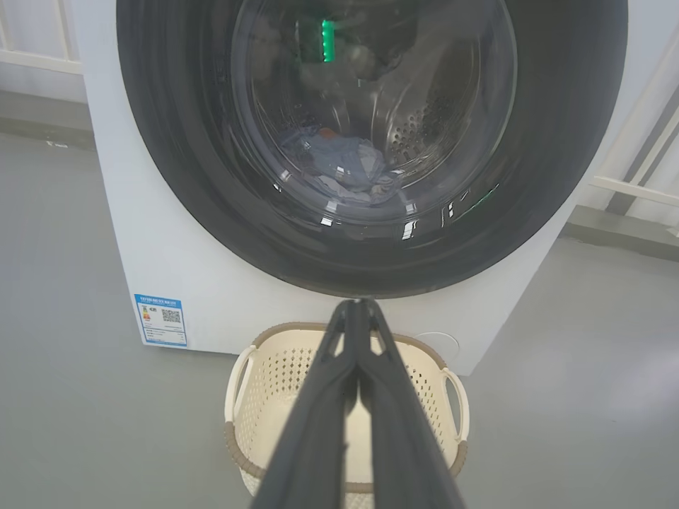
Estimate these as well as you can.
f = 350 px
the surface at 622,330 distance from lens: 92 centimetres.
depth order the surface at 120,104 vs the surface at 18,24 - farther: The surface at 18,24.
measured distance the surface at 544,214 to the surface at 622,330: 83 centimetres.
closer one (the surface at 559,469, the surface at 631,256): The surface at 559,469.
